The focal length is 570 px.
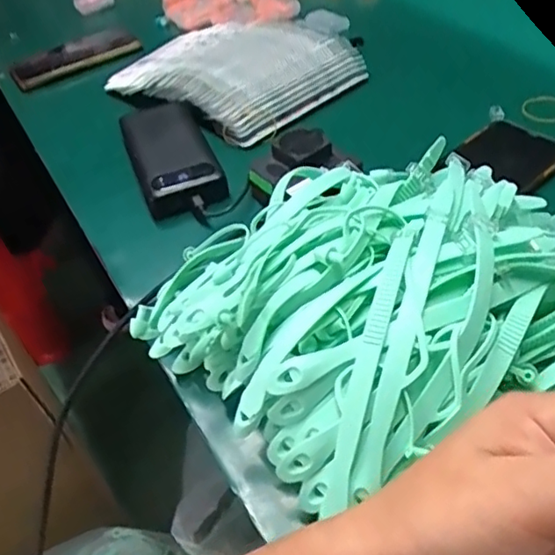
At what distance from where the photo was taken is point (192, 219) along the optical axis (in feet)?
1.613

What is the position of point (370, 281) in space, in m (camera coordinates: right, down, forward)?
(0.054, 0.002, 0.332)

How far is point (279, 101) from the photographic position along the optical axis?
1.854ft

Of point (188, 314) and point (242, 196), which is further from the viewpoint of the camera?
point (242, 196)

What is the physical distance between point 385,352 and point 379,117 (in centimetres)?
39.5

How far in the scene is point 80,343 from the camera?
136.7 centimetres

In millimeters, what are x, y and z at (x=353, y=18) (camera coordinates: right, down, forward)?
(97, -329, 729)

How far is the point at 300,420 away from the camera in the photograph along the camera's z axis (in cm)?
31.7

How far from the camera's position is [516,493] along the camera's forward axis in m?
0.171

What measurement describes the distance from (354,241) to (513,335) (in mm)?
104

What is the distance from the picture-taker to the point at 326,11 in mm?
718

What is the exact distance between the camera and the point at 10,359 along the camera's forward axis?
3.456 feet

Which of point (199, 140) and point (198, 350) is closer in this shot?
point (198, 350)

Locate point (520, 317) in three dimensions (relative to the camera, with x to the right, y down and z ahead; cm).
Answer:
(13.6, 2.2, 32.1)

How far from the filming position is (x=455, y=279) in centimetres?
32.1

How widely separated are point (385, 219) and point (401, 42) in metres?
0.421

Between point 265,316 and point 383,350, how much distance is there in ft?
0.245

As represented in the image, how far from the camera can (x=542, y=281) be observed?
33.5 cm

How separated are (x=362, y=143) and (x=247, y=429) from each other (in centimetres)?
39.1

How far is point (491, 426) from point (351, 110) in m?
0.478

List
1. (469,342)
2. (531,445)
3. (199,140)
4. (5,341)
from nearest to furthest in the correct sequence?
(531,445) < (469,342) < (199,140) < (5,341)

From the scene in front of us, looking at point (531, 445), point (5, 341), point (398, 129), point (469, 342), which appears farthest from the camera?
point (5, 341)

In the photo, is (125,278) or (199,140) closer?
(125,278)
